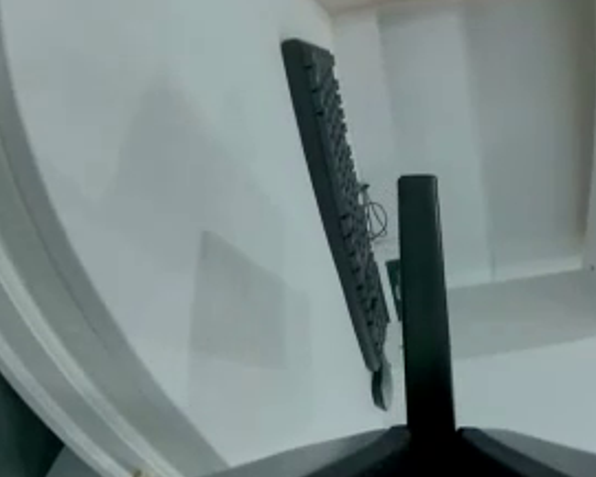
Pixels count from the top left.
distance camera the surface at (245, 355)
0.207 m
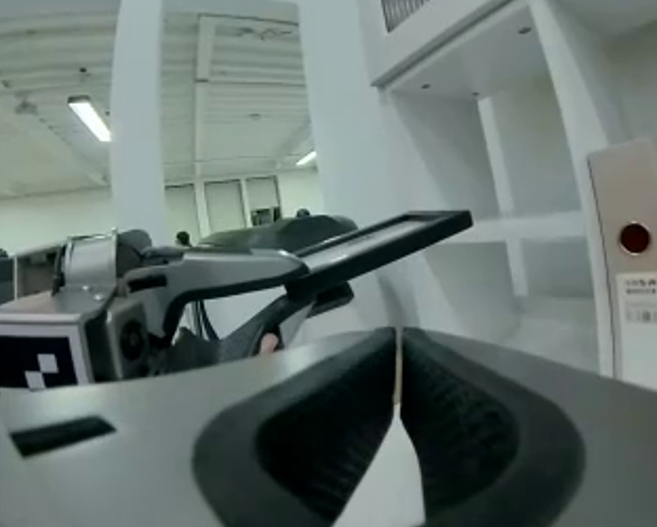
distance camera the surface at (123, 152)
1.312 m
